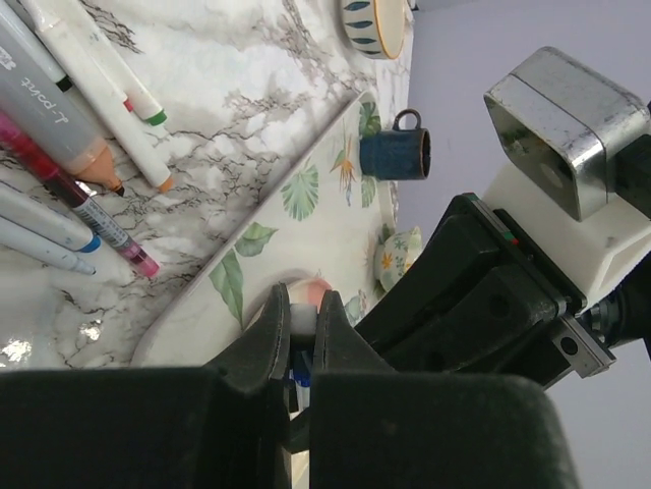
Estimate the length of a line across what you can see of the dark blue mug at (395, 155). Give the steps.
True span ≈ 7.8 cm
Opposite edges: (395, 119), (395, 179)
Apparent span = 179 - 119 = 60 px
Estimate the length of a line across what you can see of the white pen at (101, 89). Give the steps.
True span ≈ 1.3 cm
Opposite edges: (88, 100), (110, 83)
Apparent span = √((110 - 88)² + (100 - 83)²) = 28 px
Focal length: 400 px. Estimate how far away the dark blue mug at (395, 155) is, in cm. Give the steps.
Distance from the camera = focal length × true span / apparent span = 400 × 7.8 / 60 = 52.0 cm
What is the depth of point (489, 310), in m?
0.136
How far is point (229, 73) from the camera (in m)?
0.284
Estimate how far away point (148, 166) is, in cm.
21.3
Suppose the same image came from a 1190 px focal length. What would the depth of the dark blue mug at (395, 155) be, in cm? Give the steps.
Distance from the camera = focal length × true span / apparent span = 1190 × 7.8 / 60 = 154.7 cm
